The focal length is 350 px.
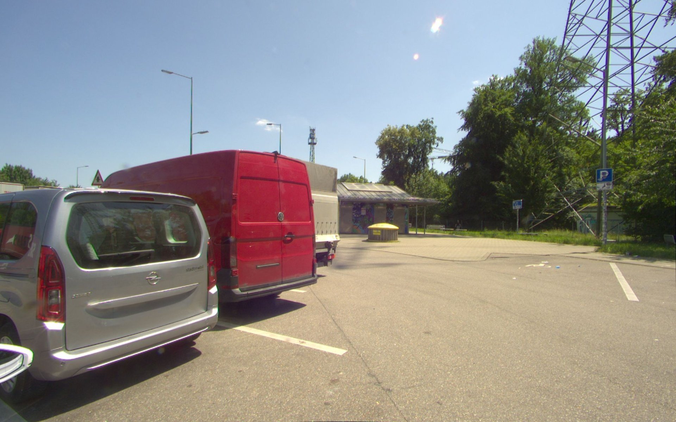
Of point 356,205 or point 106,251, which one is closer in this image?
point 106,251

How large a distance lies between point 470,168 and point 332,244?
4930 centimetres

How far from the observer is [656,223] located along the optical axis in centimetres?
2519

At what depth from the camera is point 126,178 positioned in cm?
693

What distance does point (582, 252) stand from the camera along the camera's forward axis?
1559 cm

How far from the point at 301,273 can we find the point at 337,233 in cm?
372

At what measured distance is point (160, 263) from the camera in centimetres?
337

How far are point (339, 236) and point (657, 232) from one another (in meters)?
27.9

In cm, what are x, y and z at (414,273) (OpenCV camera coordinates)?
(219, 155, 1000)

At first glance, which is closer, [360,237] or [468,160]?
[360,237]

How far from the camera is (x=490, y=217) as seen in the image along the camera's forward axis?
165ft

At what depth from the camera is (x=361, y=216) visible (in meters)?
29.6

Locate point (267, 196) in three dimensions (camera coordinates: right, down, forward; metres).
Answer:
(-1.10, -0.31, 5.35)

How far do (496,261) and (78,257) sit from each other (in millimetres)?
12668

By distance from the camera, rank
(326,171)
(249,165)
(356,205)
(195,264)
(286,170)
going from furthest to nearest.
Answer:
(356,205) > (326,171) > (286,170) > (249,165) > (195,264)

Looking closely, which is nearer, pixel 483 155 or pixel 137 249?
pixel 137 249

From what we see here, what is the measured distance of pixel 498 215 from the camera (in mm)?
48371

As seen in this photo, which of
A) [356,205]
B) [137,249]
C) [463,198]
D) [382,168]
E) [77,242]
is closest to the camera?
[77,242]

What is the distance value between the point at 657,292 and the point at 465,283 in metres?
3.76

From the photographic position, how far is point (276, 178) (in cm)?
554

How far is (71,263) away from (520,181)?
35.2 m

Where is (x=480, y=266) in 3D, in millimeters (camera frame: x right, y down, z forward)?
(4687, 1551, 11454)

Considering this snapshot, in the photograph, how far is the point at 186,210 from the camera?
3835 mm
